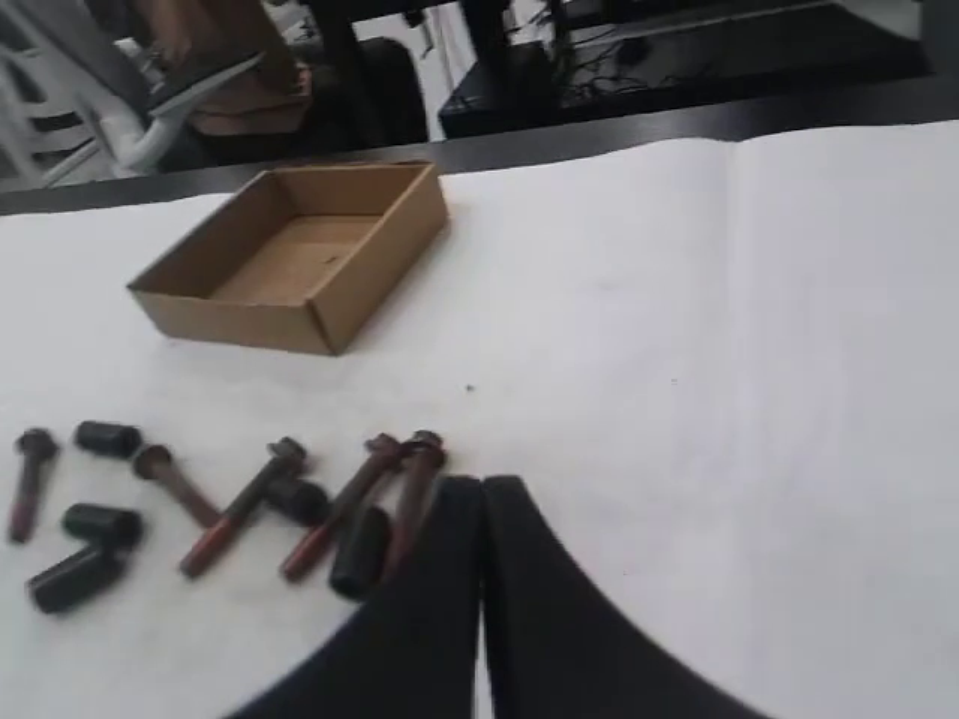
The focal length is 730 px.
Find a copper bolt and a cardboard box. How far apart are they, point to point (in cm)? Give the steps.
Copper bolt: at (315, 545), depth ~ 29.5 cm
Cardboard box: at (291, 265), depth ~ 49.0 cm
Gap across the image ~ 14.2 cm
Depth gap = 49.0 - 29.5 = 19.5 cm
Straight-line distance = sqrt(gap across the image**2 + depth gap**2) = sqrt(14.2**2 + 19.5**2) = 24.1 cm
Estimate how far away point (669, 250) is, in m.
0.40
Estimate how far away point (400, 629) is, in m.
0.07
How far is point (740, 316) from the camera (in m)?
0.34
